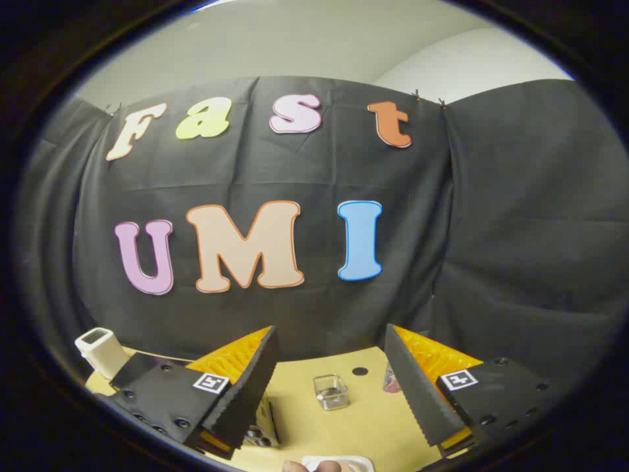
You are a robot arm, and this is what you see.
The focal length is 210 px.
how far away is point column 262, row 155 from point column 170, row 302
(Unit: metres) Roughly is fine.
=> 0.66 m
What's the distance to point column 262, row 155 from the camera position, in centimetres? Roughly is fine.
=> 65 cm
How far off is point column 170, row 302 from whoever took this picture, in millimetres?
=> 594 mm
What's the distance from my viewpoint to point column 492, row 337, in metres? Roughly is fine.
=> 0.47 m
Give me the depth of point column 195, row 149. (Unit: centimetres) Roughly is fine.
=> 61 cm
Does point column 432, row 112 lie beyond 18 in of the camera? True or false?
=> True
